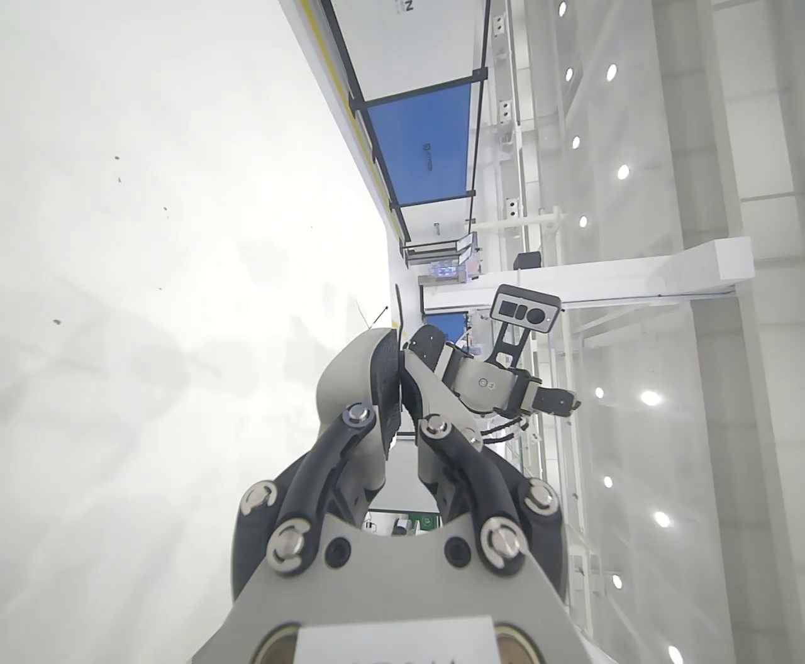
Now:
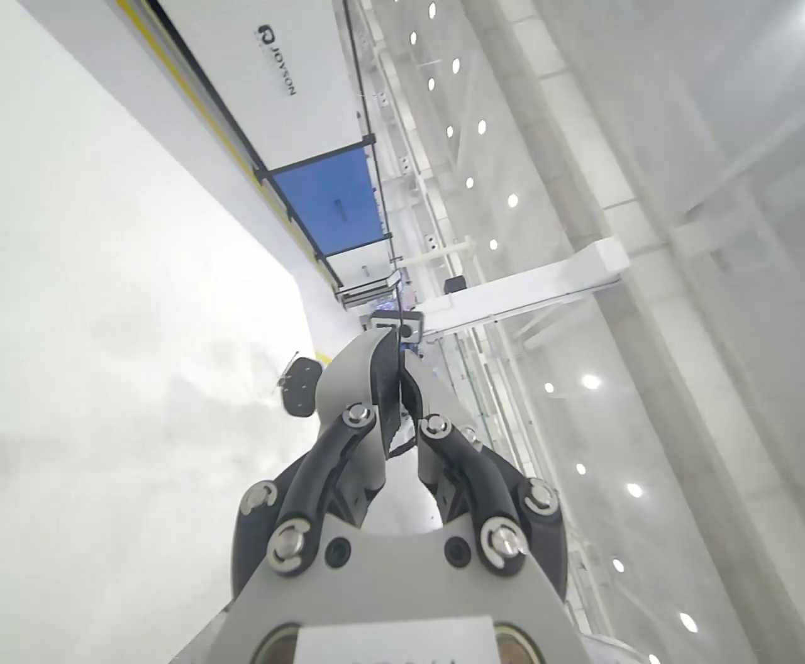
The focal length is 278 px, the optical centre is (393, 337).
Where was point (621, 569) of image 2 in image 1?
[619, 586]
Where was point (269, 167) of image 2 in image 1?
[366, 97]
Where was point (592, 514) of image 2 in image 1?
[606, 525]
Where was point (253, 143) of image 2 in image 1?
[352, 66]
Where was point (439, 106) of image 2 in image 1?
[565, 40]
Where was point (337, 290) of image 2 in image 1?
[403, 245]
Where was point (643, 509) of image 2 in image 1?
[665, 539]
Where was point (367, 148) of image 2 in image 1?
[475, 86]
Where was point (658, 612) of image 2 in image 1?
[645, 632]
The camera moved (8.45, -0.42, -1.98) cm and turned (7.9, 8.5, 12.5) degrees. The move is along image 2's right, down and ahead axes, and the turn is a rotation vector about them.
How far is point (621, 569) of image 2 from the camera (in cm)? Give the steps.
Same point in image 1: (619, 586)
Lens distortion: small
With the camera's turn undone = (619, 586) rotated by (-7.9, -8.5, -12.5) degrees = (630, 573)
Disparity in x = 630 - 621 = 9 px, too small to triangulate
Estimated depth: about 359.5 cm
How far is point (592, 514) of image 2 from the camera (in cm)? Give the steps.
Same point in image 1: (606, 525)
Lens distortion: small
With the camera's turn undone = (606, 525) rotated by (-7.9, -8.5, -12.5) degrees = (600, 513)
Disparity in x = 600 - 592 = 8 px, too small to triangulate
Estimated depth: about 385.0 cm
